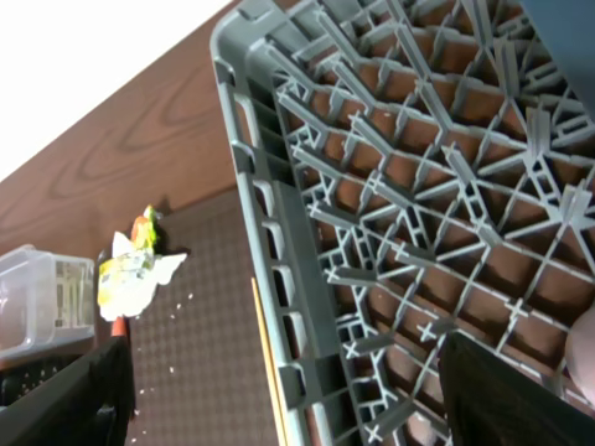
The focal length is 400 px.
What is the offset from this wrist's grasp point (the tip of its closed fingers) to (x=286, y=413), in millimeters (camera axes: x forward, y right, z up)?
(188, -6, -100)

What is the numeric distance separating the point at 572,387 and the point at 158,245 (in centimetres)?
44.3

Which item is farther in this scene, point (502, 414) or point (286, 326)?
point (286, 326)

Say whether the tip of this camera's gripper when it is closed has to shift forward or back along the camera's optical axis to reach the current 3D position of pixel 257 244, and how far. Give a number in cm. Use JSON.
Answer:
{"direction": "forward", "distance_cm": 22.6}

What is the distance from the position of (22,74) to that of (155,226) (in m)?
0.31

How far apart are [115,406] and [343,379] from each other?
0.29 metres

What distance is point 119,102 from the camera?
625 mm

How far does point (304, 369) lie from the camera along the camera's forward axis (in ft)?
1.01

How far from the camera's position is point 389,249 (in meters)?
0.35

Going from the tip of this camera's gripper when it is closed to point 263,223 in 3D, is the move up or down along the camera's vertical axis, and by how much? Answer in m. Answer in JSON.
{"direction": "up", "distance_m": 0.034}

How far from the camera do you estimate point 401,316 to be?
1.126ft

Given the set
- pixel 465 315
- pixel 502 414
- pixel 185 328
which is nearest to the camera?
pixel 502 414

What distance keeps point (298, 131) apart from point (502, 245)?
221mm

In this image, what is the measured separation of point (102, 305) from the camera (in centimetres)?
53.3

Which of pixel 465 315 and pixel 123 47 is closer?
pixel 465 315

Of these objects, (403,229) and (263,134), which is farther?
(263,134)

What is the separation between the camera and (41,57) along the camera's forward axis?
54.7 centimetres

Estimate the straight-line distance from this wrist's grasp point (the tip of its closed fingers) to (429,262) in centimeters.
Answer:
25.6

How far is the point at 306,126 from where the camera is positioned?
1.359 ft

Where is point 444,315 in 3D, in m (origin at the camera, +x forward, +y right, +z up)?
(0.329, 0.120, -0.075)

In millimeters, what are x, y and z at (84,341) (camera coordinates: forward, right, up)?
(568, -304, -169)

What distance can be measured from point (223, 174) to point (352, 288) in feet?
0.72

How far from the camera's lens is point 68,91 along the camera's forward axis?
0.62 metres

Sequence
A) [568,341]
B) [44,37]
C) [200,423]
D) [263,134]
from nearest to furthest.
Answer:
[568,341] → [263,134] → [200,423] → [44,37]

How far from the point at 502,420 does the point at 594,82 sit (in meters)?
0.13

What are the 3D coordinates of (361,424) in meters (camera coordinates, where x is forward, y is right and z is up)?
(0.338, 0.054, -0.169)

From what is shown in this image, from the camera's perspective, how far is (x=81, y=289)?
0.55m
